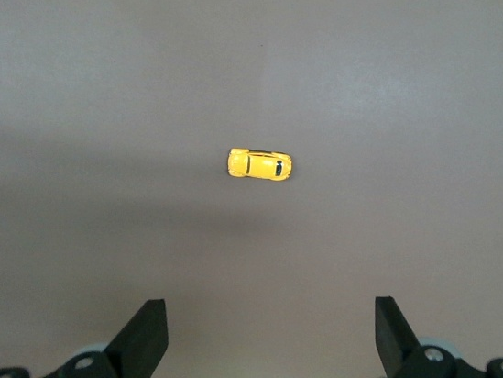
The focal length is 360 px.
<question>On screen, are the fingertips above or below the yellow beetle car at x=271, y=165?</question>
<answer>below</answer>
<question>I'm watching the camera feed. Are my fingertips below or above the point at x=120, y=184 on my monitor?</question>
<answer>below</answer>
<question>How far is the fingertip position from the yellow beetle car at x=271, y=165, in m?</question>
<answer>0.42 m</answer>
